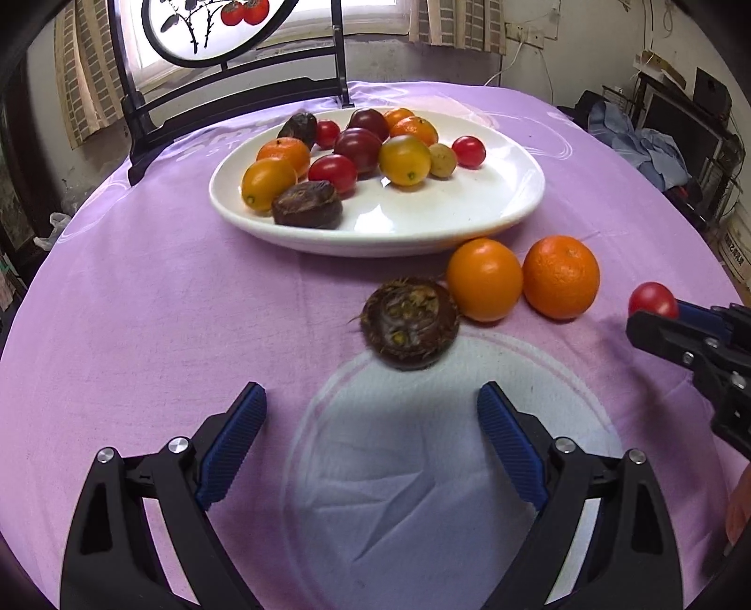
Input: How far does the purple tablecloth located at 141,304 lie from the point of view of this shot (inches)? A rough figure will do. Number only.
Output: 6
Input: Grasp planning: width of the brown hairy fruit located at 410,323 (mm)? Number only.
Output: 41
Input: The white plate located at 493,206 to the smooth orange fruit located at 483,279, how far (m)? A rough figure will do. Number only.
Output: 0.10
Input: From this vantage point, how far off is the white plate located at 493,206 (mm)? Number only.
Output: 183
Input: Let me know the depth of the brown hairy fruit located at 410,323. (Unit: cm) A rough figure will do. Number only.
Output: 12
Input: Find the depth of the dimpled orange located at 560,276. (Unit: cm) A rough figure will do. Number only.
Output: 12
